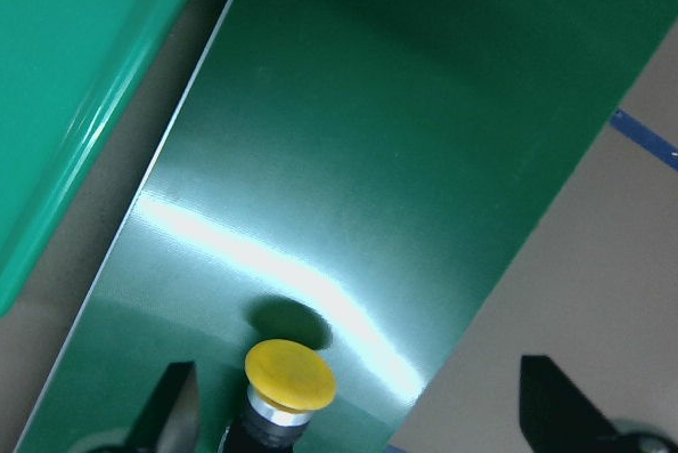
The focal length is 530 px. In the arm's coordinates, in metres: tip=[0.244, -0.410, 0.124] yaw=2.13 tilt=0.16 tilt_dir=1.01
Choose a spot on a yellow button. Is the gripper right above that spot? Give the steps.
Yellow button: pixel (284, 370)
Where the gripper would land: (333, 281)
Offset right in the picture: about -0.022 m
Offset up in the picture: about -0.030 m
Picture right, in the arm's axes = (cos(yaw), sin(yaw)) = (cos(2.13), sin(2.13)) = (-0.531, 0.848)
Picture up, in the arm's axes = (-sin(yaw), cos(yaw)) = (-0.848, -0.531)
Move = offset right * picture right + offset up * picture up = -0.022 * (-0.531, 0.848) + (-0.030) * (-0.848, -0.531) = (0.037, -0.003) m
Target = tip + move = (0.244, -0.410) + (0.037, -0.003) = (0.281, -0.413) m
Distance to move = sqrt(0.037^2 + (-0.003)^2) = 0.037 m
Lined up (within 0.02 m)? 0.037 >= 0.02, so no
